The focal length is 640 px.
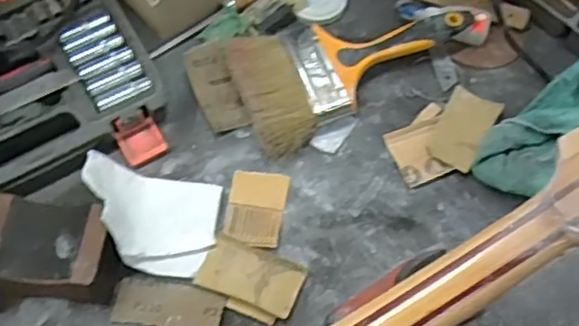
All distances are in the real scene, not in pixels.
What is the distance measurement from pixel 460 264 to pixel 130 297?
260 millimetres

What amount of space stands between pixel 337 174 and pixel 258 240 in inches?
3.73

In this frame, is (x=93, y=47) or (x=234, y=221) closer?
(x=234, y=221)

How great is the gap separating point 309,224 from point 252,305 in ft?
0.282

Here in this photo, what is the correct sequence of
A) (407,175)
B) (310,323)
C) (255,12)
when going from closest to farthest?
(310,323)
(407,175)
(255,12)

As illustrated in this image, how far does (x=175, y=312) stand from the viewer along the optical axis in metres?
0.510

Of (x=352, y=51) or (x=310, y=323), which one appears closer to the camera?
(x=310, y=323)

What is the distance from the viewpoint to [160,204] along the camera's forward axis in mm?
554

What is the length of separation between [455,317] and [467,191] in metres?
0.151

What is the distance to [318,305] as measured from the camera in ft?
1.690

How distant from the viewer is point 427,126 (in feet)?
1.948

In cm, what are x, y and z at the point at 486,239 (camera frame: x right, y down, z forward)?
(14.0, 5.4, 45.5)

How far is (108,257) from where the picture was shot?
20.14 inches

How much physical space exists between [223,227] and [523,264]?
0.793ft

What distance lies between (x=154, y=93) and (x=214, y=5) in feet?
0.384

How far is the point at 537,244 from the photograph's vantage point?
0.449 metres

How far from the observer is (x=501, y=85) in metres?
0.624

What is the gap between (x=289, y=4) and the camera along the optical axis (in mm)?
646

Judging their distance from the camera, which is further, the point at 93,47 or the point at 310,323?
the point at 93,47

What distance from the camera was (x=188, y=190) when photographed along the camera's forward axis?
56.2 centimetres

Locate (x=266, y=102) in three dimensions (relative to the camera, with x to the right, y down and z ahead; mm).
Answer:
(-20, -53, 568)

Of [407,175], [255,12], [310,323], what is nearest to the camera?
[310,323]

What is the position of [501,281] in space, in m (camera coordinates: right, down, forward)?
(0.148, 0.083, 0.448)
